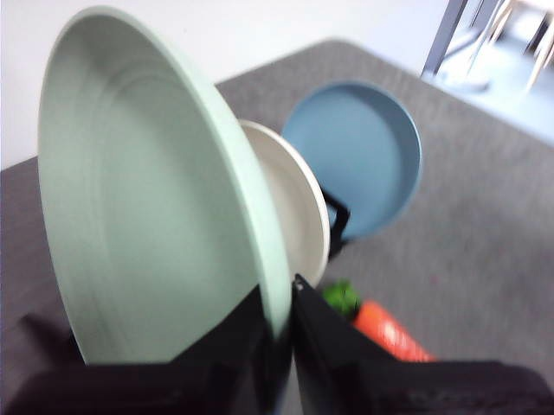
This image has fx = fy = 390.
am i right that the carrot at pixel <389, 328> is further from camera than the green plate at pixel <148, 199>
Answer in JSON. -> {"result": true}
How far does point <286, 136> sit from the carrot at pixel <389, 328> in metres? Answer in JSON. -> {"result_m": 0.267}
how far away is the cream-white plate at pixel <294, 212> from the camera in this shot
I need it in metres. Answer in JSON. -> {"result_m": 0.378}
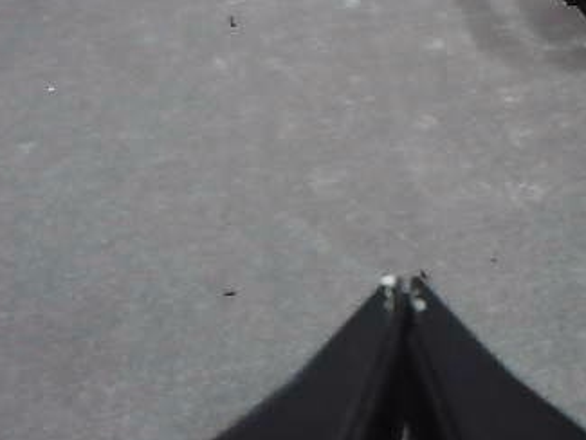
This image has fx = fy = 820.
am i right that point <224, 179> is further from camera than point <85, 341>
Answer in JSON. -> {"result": true}
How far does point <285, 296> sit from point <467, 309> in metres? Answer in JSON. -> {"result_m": 0.067}
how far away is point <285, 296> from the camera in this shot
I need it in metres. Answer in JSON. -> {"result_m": 0.311}
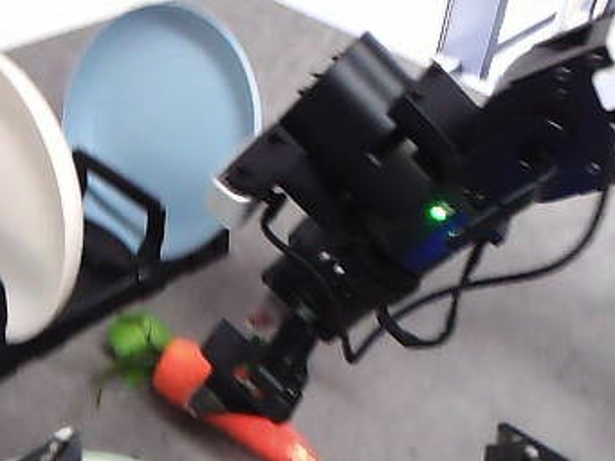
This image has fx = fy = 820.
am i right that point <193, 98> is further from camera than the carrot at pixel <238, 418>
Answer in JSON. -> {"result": true}
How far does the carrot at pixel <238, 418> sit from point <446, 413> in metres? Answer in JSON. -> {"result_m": 0.155}
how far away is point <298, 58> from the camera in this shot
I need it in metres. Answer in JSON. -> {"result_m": 1.003}
